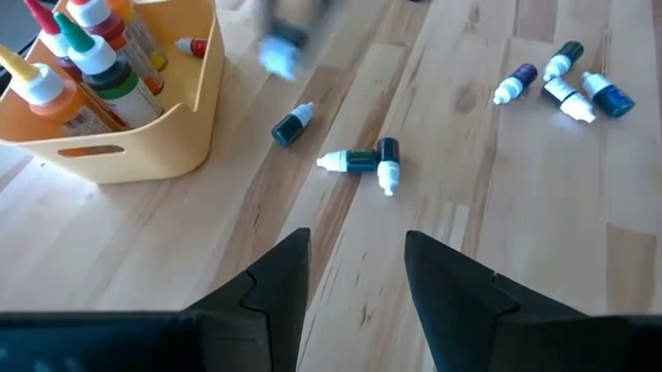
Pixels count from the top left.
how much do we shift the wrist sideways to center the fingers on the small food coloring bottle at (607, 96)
Right by 0.222 meters.
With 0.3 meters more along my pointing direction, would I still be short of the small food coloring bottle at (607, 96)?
No.
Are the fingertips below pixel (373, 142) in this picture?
Yes.
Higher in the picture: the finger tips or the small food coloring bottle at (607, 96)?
The small food coloring bottle at (607, 96).
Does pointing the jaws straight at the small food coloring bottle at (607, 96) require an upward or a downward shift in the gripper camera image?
Up.
